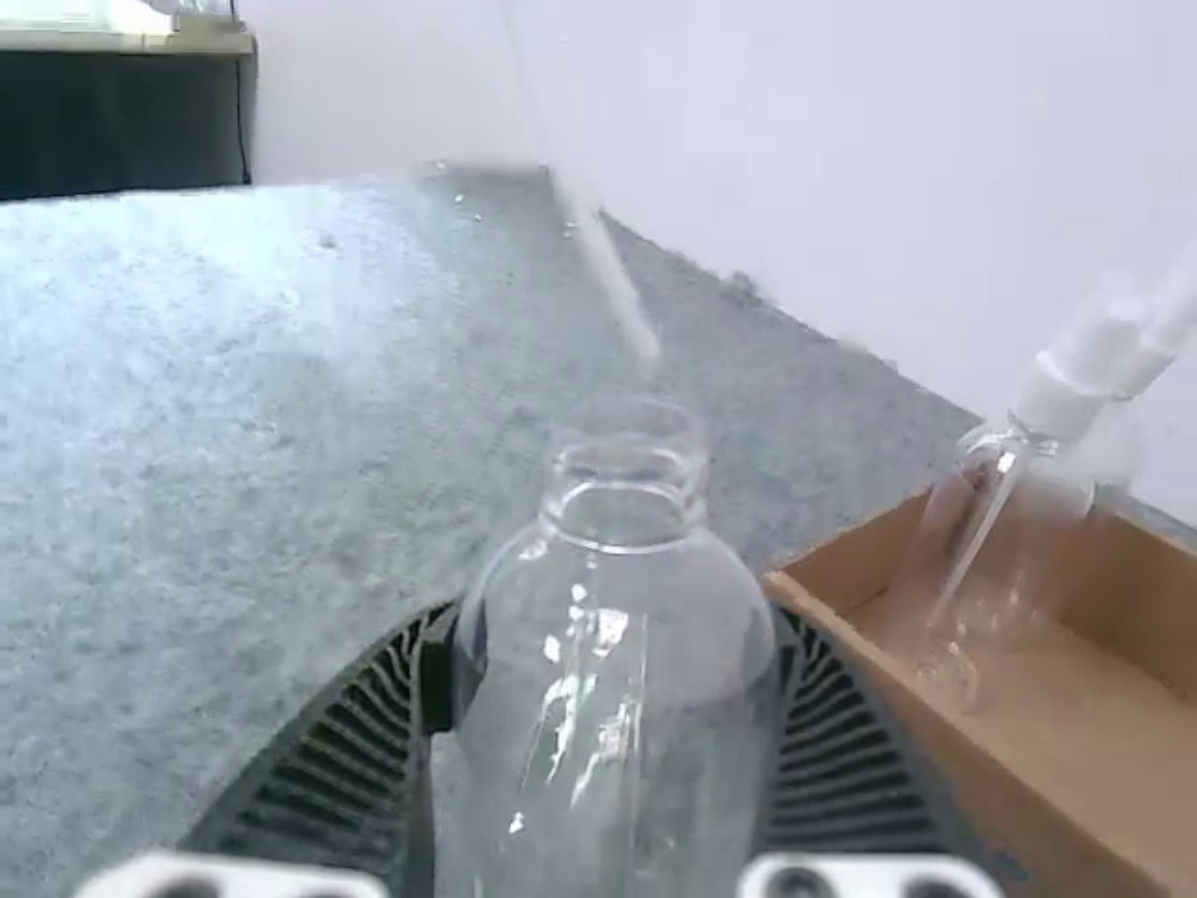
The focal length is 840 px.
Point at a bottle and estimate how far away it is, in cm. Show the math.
Position in the image: (618, 691)
Edges: (455, 648), (775, 648)
Size in the image = 775 - 455 = 320 px
Physical size ≈ 4.3 cm
Depth = focal length * physical size / size in the image = 840 * 4.3 / 320 = 11.3 cm
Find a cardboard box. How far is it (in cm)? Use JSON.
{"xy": [1070, 771], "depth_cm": 27.8}
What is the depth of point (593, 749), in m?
0.107
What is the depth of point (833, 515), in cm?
39.7
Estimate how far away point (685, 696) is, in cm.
10.8
